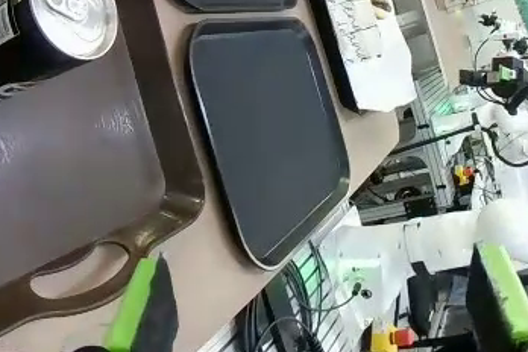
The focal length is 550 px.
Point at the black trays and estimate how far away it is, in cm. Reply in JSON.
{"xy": [266, 132], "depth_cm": 62.4}
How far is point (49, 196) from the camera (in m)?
0.329
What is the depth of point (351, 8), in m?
0.901
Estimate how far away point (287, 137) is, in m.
0.670
